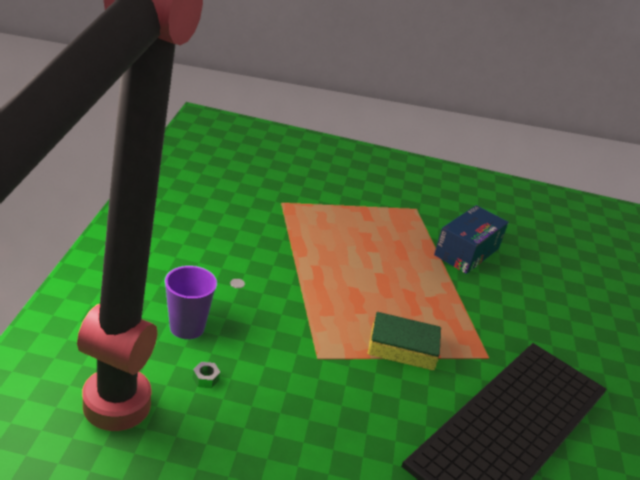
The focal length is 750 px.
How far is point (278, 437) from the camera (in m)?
0.99
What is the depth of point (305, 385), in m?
1.07
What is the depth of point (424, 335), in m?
1.15
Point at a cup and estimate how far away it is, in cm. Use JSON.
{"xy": [186, 308], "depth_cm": 106.3}
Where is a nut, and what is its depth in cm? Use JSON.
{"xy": [206, 379], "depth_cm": 102.7}
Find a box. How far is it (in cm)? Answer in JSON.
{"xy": [470, 238], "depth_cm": 133.9}
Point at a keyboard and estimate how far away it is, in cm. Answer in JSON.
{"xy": [509, 423], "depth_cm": 105.3}
